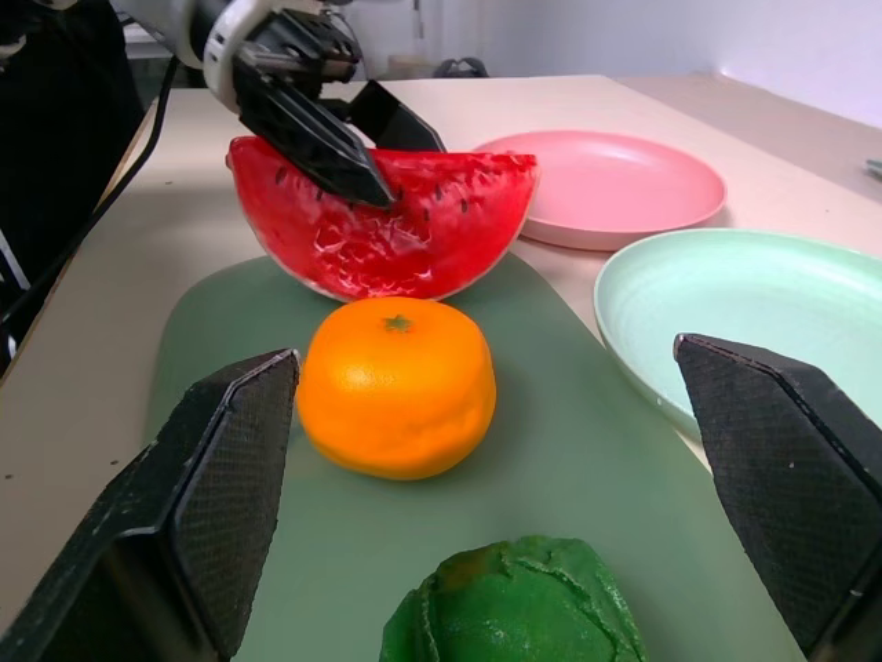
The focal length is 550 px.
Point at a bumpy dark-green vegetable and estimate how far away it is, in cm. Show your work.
Location: (510, 607)
Opposite edges: (404, 598), (623, 598)
Span in the image = 623 - 404 = 219 px
True span: about 5.1 cm
Depth = focal length * true span / span in the image = 550 * 5.1 / 219 = 12.8 cm
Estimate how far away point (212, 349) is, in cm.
27.0
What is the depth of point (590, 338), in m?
0.28
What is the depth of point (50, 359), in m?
0.27
